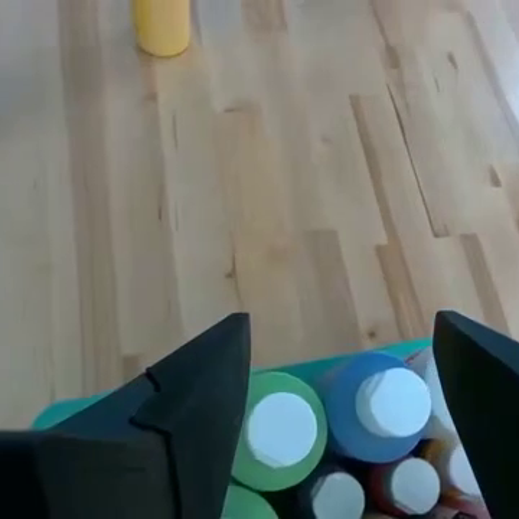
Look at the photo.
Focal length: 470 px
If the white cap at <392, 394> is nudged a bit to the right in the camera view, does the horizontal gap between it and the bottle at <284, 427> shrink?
No

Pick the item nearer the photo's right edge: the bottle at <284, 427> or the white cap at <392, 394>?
The white cap

